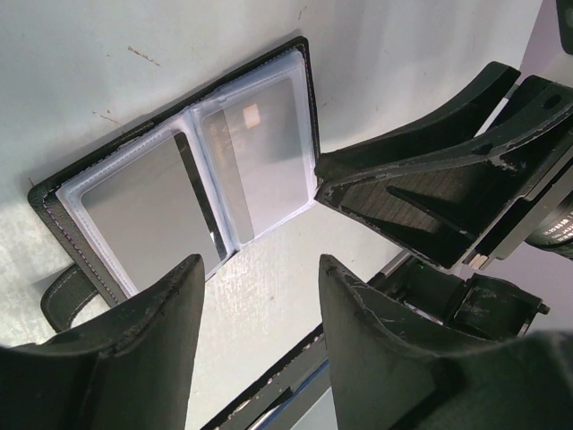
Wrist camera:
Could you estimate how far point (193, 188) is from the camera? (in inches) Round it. It's 8in away.
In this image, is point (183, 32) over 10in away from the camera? No
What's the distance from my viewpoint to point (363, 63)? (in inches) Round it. That's 11in.
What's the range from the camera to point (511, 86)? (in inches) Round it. Close to 9in.
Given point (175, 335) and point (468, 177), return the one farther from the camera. Looks like point (468, 177).
